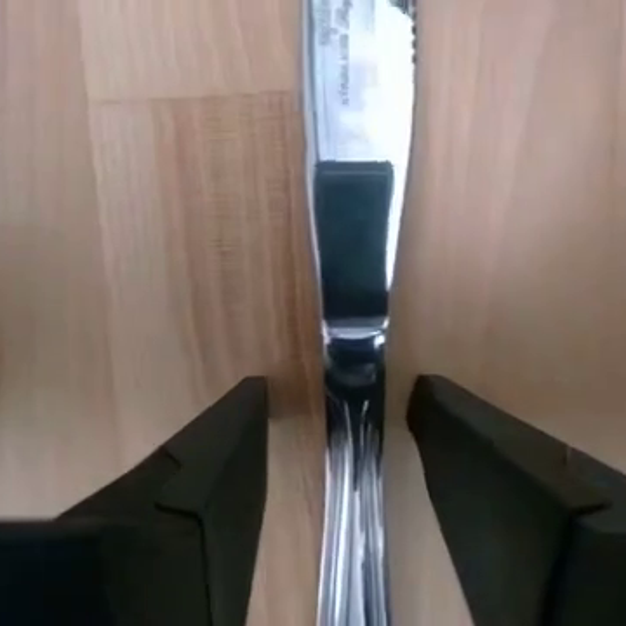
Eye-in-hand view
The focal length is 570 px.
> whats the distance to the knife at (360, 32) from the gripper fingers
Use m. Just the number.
0.066
